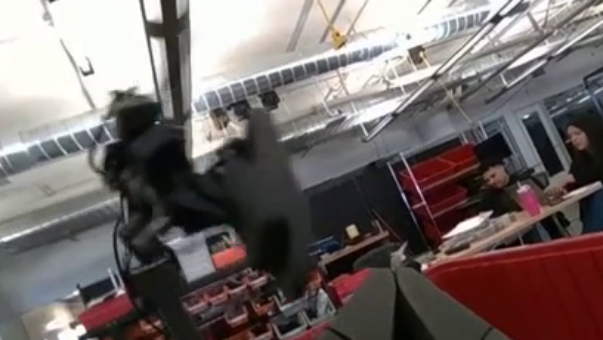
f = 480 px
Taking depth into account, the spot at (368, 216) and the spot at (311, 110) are 1.21 m apart.
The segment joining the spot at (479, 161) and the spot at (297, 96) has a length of 1.88 m.
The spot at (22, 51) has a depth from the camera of 3.14 m.
